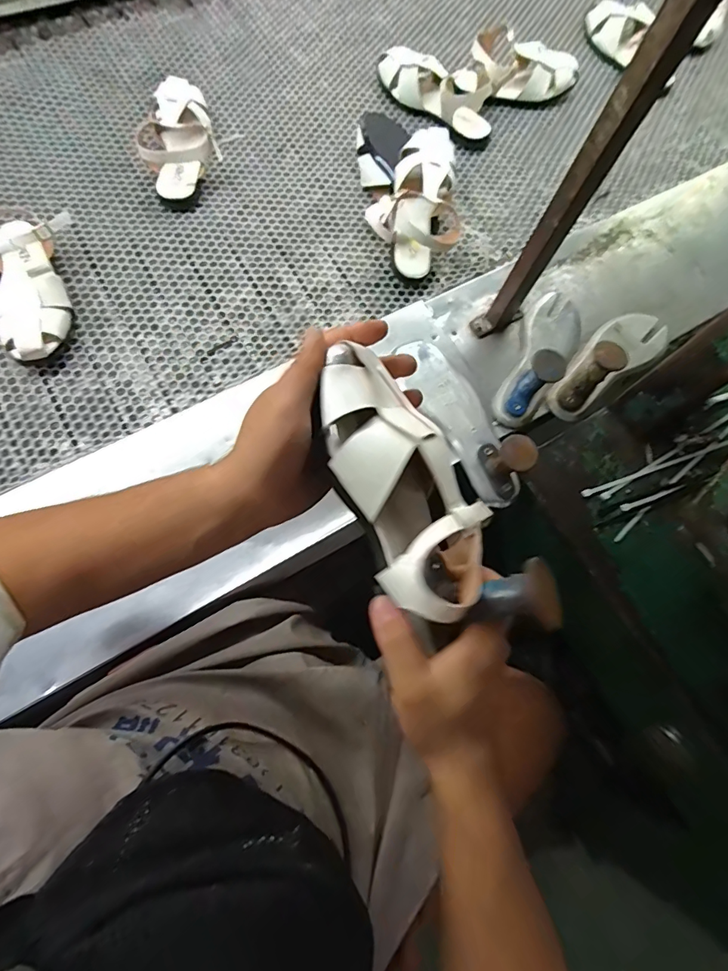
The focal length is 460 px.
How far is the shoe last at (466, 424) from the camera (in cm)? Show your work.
Endpoints: (409, 342), (514, 501)
True size ≈ 24.8 cm
Size in the image = √((514 - 409)² + (501 - 342)²) = 191 px
Depth = focal length · true size / size in the image = 460 · 24.8 / 191 = 59.7 cm
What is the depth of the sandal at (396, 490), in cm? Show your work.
Endpoints: (342, 341), (466, 615)
True size ≈ 22.3 cm
Size in the image = √((466 - 342)² + (615 - 341)²) = 301 px
Depth = focal length · true size / size in the image = 460 · 22.3 / 301 = 34.1 cm
